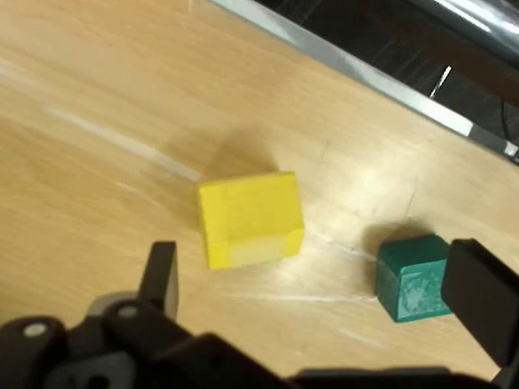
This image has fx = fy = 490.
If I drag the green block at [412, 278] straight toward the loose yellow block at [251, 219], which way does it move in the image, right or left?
left
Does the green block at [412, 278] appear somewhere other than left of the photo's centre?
yes
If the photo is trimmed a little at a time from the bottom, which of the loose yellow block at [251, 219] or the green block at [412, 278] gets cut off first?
the green block
